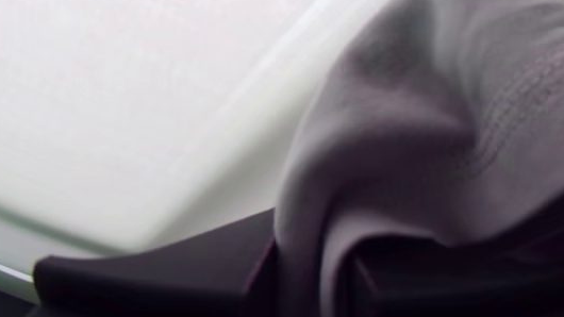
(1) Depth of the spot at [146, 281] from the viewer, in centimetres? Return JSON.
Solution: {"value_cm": 4.2}
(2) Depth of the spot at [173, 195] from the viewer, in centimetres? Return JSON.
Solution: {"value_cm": 64.8}
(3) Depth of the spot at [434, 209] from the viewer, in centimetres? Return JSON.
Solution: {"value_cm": 7.3}
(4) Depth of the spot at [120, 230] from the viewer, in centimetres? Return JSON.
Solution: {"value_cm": 77.0}
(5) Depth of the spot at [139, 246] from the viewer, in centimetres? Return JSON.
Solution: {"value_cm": 84.3}
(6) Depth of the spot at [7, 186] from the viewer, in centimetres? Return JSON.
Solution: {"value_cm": 61.6}
